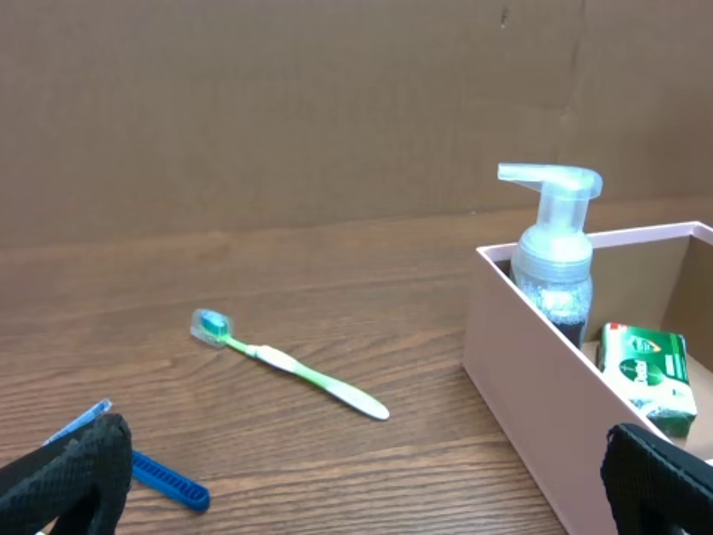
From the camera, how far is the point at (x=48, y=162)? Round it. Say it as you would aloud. Fifty-four centimetres.
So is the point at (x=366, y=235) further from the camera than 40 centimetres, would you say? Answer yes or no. Yes.
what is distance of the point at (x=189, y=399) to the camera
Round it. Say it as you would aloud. Thirty-five centimetres.
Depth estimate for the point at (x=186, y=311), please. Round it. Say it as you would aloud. Forty-five centimetres.
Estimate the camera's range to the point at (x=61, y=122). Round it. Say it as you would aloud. Fifty-two centimetres.
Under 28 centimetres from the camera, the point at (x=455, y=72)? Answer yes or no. No.
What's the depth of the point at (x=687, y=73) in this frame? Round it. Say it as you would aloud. Sixty centimetres.
